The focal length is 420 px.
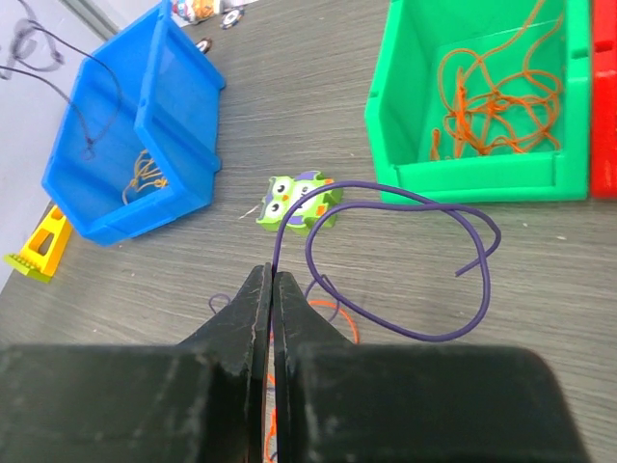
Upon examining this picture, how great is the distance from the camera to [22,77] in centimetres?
65.2

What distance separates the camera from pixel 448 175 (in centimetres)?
27.2

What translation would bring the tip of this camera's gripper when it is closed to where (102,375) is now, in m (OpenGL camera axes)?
(-0.003, 0.006, 0.117)

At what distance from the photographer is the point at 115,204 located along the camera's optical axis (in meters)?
0.477

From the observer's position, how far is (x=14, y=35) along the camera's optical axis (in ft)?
2.087

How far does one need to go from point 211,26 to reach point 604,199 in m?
0.567

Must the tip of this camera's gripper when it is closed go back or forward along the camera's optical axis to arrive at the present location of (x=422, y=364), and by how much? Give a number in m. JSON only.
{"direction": "back", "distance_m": 0.114}

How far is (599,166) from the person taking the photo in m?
0.231

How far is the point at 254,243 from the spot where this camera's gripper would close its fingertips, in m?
0.239

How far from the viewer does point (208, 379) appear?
0.038m

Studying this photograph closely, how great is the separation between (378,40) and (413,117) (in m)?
0.143

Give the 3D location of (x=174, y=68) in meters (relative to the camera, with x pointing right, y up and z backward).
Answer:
(-0.145, 0.176, -0.440)

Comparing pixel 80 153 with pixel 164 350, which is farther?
pixel 80 153

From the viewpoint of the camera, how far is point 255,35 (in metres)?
0.548

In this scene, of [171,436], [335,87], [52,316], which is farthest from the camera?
[52,316]

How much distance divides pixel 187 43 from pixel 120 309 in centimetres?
30.9

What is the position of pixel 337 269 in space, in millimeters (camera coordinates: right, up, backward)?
(23, -30, -331)

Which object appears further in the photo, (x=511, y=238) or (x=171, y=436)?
(x=511, y=238)

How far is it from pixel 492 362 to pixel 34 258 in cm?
64.8

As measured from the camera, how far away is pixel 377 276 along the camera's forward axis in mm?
312

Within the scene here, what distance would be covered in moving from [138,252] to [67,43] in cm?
48.8

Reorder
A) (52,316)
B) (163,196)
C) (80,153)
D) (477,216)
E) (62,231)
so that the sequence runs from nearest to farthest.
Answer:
(477,216), (163,196), (80,153), (52,316), (62,231)

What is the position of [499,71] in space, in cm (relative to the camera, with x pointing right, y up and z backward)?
(14.9, 12.5, -33.4)

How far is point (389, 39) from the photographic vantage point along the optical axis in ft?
0.982

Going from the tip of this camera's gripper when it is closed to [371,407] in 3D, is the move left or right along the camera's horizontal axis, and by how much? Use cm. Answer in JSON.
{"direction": "right", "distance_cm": 1.8}

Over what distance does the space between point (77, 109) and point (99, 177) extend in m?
0.087

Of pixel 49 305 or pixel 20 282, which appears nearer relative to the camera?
pixel 49 305
